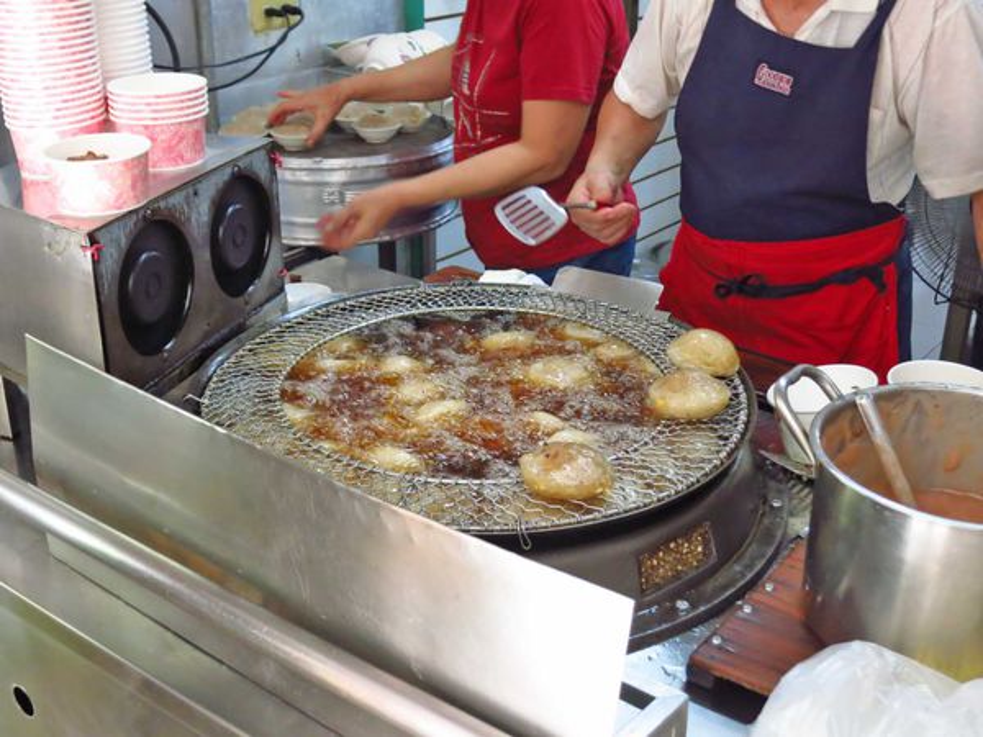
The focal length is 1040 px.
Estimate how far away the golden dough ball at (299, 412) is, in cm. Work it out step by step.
Edge pixels: (282, 405), (312, 415)
Actual size ~ 4.7 cm
Size in pixels = sqrt((312 - 282)**2 + (415 - 405)**2) = 32 px
Distance from the camera = focal length * actual size / size in pixels = 1040 * 4.7 / 32 = 152.8 cm
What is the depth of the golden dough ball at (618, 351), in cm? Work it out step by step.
Edge pixels: (594, 355), (635, 349)
Actual size ~ 7.1 cm
Size in pixels = sqrt((635 - 594)**2 + (355 - 349)**2) = 41 px
Distance from the camera = focal length * actual size / size in pixels = 1040 * 7.1 / 41 = 180.1 cm
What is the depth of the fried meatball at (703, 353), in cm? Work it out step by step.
Edge pixels: (667, 346), (740, 364)
Actual size ~ 12.0 cm
Size in pixels = sqrt((740 - 667)**2 + (364 - 346)**2) = 75 px
Distance from the camera = focal length * actual size / size in pixels = 1040 * 12.0 / 75 = 166.4 cm
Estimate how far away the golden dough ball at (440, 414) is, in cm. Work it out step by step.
Edge pixels: (412, 418), (467, 404)
Actual size ~ 8.6 cm
Size in pixels = sqrt((467 - 412)**2 + (418 - 404)**2) = 57 px
Distance from the camera = focal length * actual size / size in pixels = 1040 * 8.6 / 57 = 156.9 cm
